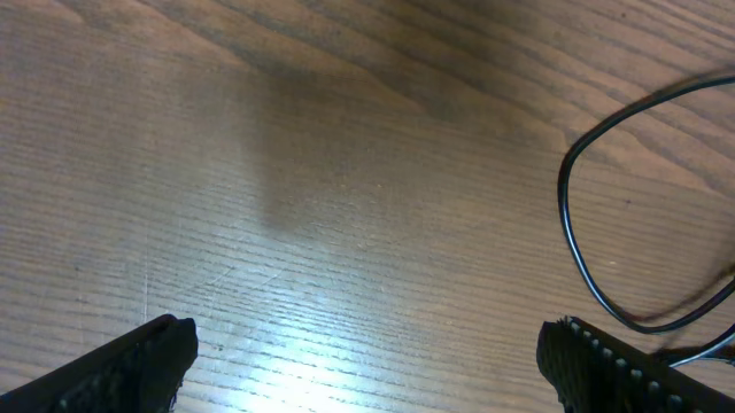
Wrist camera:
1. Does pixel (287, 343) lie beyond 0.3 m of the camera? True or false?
false
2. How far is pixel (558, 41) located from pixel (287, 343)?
0.211 m
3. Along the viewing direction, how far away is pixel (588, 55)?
0.197 m
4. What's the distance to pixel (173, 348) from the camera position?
0.089 m
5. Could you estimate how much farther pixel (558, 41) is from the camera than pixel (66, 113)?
0.027 m
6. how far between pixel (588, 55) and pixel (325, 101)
0.142 m
